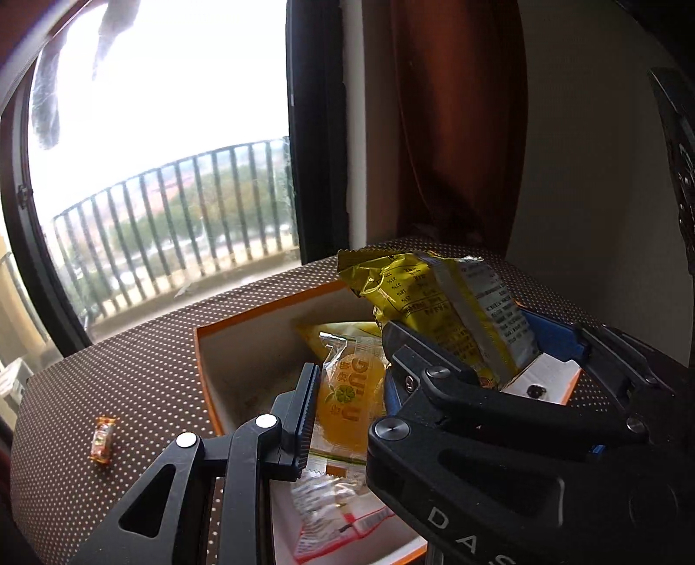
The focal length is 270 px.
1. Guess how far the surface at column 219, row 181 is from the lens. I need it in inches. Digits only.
19.2
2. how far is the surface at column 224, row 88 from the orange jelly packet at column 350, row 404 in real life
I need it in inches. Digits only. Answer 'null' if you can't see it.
23.7
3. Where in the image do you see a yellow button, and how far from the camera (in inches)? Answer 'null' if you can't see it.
null
